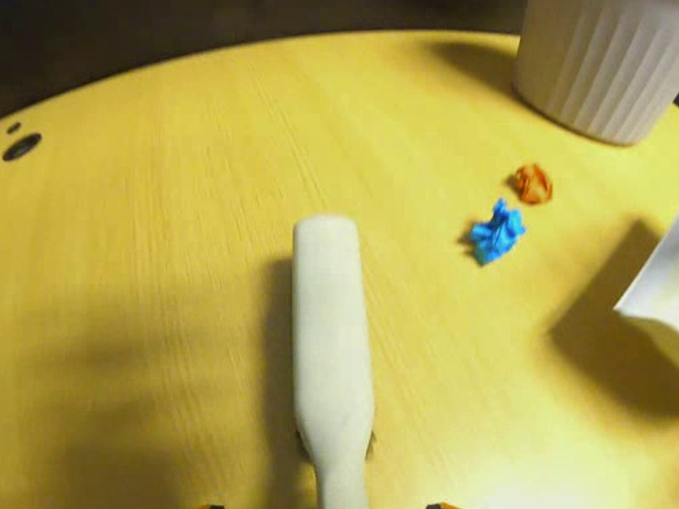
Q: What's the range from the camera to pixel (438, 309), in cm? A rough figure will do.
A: 23cm
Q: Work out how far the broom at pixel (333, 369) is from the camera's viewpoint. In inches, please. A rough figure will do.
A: 6in
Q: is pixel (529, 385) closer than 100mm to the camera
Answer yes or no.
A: no
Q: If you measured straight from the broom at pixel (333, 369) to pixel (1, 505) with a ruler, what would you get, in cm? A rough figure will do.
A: 22cm
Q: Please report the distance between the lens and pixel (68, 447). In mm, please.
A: 173mm
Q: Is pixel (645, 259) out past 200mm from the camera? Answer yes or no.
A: yes
